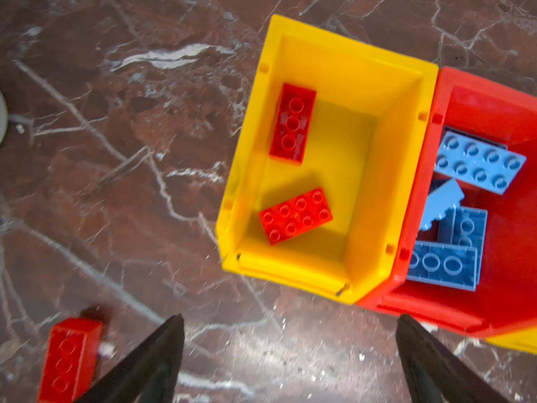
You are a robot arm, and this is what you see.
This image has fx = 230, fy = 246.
Prompt: If this image were spun half a turn, would the gripper appear left of the studs-up brick located at [470, 160]?
A) no
B) yes
Response: A

Prompt: Were the studs-up brick located at [470, 160] swapped with the red lego located at [302, 213], would the studs-up brick located at [470, 160] move toward the left side of the frame?
A) no
B) yes
Response: B

Prompt: Pushing the plant-side yellow bin located at [374, 86] leftward: does that bring it nearer the image centre?
A) yes
B) no
Response: A

